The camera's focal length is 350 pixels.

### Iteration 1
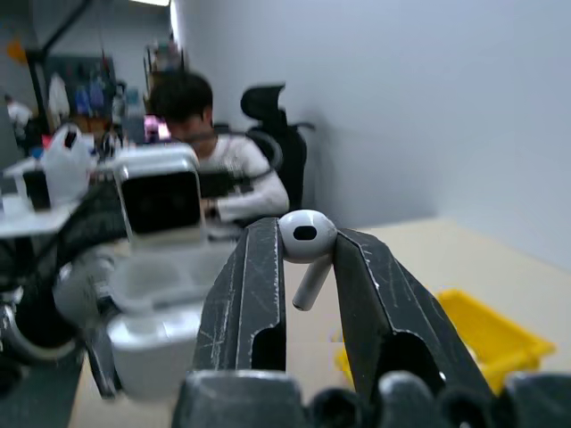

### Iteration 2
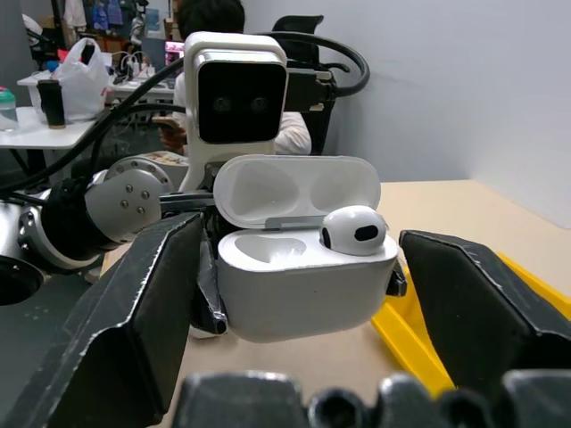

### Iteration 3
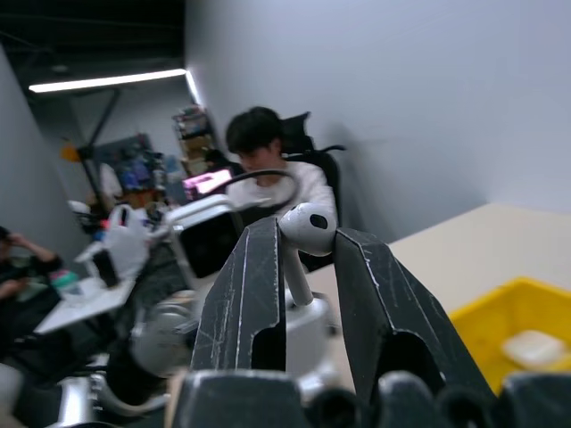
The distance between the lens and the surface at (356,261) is 8 centimeters.
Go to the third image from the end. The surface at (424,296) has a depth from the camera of 7 centimeters.
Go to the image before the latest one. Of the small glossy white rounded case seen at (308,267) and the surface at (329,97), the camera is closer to the small glossy white rounded case seen at (308,267).
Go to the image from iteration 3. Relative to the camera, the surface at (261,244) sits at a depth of 8 centimeters.
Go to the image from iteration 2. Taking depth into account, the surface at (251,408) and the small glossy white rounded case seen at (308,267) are 5 centimeters apart.
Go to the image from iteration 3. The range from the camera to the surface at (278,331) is 6 centimeters.
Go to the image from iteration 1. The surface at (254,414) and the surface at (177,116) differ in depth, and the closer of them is the surface at (254,414).
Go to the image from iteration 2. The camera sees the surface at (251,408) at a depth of 5 centimeters.
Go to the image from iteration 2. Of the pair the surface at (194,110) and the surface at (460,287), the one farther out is the surface at (194,110).
